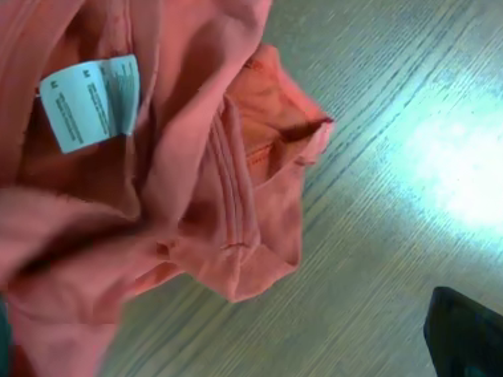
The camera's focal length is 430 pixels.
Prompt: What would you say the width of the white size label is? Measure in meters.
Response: 0.036 m.

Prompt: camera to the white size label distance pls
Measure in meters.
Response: 0.166 m.

